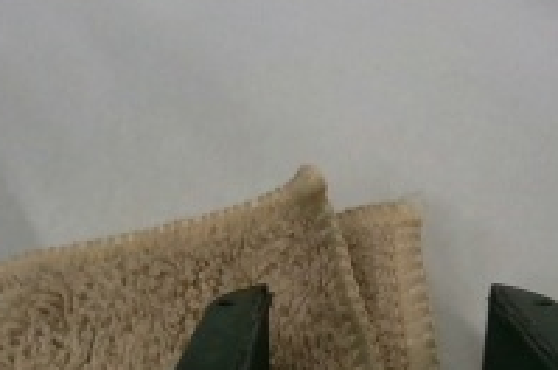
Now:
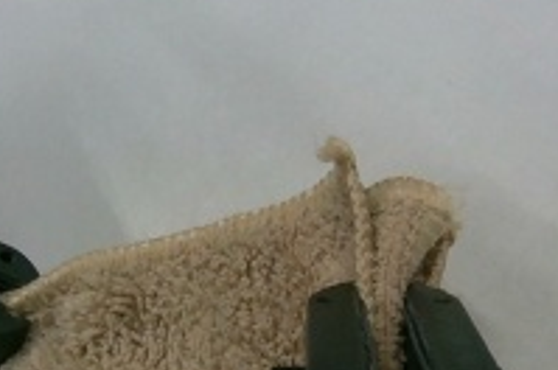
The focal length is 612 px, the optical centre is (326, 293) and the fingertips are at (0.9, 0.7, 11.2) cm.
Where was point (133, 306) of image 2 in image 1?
[59, 305]
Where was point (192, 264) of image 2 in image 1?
[128, 268]
